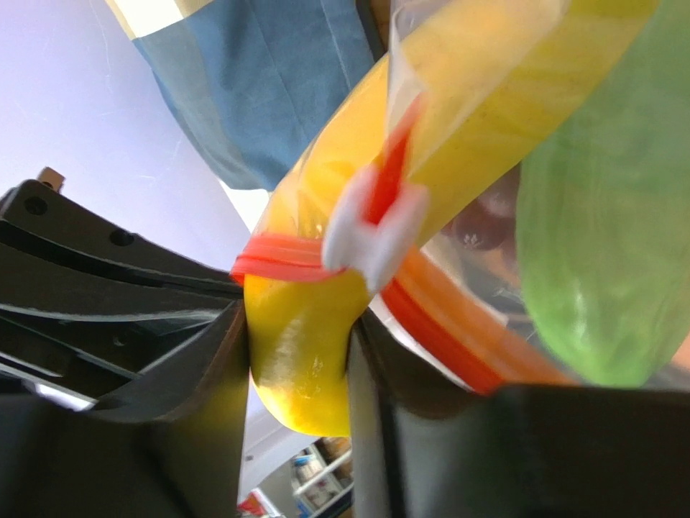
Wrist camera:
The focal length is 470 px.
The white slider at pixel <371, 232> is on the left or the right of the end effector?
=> That's right.
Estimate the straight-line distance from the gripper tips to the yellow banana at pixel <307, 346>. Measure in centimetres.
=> About 3.0 cm.
